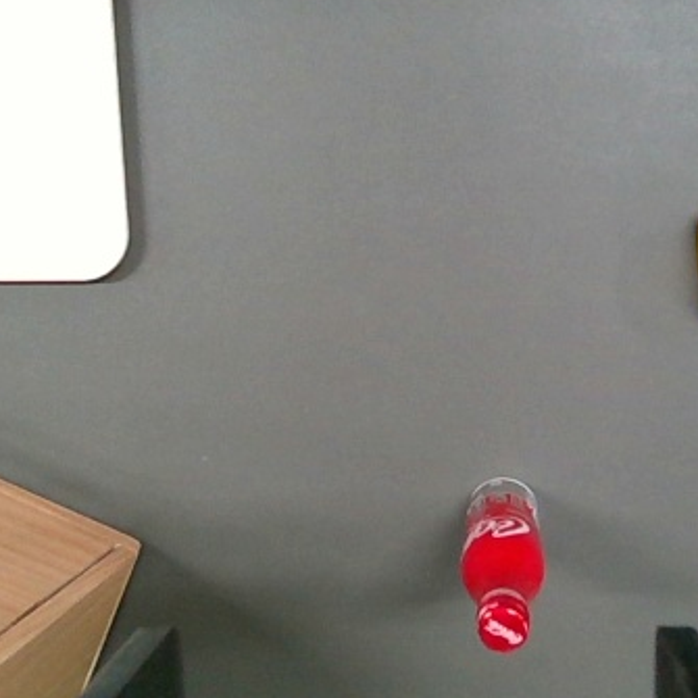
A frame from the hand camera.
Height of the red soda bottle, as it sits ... 18.5 cm.
